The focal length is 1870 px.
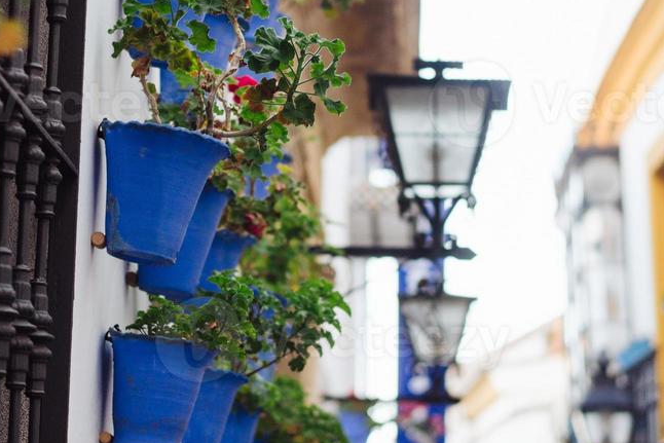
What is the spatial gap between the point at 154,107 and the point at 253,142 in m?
0.27

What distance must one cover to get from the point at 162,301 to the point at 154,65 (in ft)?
1.98

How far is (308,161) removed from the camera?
10341 millimetres

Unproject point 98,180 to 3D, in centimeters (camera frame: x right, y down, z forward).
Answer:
(-59, -10, 471)

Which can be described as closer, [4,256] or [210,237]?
[4,256]

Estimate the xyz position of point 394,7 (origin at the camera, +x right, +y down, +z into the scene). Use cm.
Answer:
(33, -115, 1003)

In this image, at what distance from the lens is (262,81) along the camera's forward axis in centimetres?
408

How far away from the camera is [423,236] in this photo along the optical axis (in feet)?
24.5

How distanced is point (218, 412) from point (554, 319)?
24.9m

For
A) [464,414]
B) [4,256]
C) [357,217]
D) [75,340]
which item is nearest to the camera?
[4,256]

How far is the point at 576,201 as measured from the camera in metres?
20.0

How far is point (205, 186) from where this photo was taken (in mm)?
4633

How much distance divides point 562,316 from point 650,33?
22.9ft

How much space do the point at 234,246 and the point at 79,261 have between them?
3.74 ft

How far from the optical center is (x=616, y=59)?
17988 mm

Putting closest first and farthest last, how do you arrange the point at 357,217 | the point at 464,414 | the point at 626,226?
the point at 357,217 < the point at 626,226 < the point at 464,414

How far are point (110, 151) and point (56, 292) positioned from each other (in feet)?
1.13

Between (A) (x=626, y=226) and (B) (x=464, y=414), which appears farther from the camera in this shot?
(B) (x=464, y=414)

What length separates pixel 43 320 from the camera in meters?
3.97

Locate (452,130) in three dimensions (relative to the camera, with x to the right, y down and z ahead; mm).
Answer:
(465, -353, 7218)

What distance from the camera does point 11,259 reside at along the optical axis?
376cm

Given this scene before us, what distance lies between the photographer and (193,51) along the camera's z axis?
421 cm
